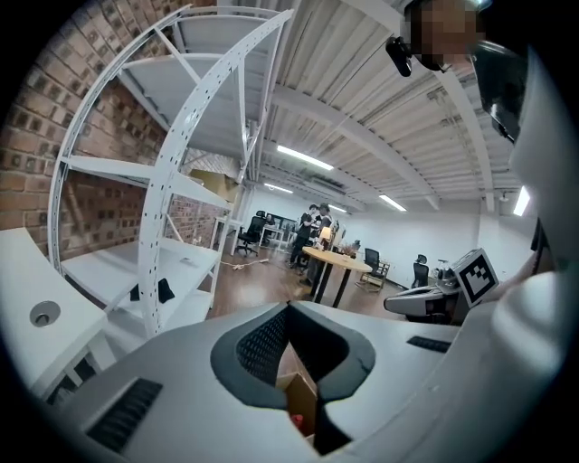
Operator: Need depth of pixel (232, 251) from the camera.
1: 2.96 meters
2: 1.61 meters
Robot: 1
Operator: Give me the depth of pixel (384, 169).
1: 2.83 meters
2: 8.77 meters
3: 6.02 meters
4: 4.13 meters
Robot: 1
Operator: Estimate the real-world distance between pixel (238, 125) and pixel (342, 300).
1: 3.86 meters
2: 2.57 meters
Robot: 2
Operator: how far pixel (232, 251) from pixel (317, 288)
1: 3.08 meters
2: 1.99 meters
Robot: 2
Operator: If I'm looking through this camera, how far away is pixel (317, 288)?
1: 2.14 meters
2: 0.97 meters
3: 0.65 meters
4: 1.44 meters
Robot: 1
Operator: the depth at pixel (238, 125)?
1: 0.56 meters
2: 1.69 meters
3: 1.17 meters
4: 0.81 meters
Robot: 1
Operator: Which is further off, pixel (327, 170) or pixel (313, 268)?
1: pixel (313, 268)
2: pixel (327, 170)
Robot: 2
Operator: Please report the distance between the lens and pixel (342, 300).
1: 2.08 meters
2: 1.47 meters
Robot: 1
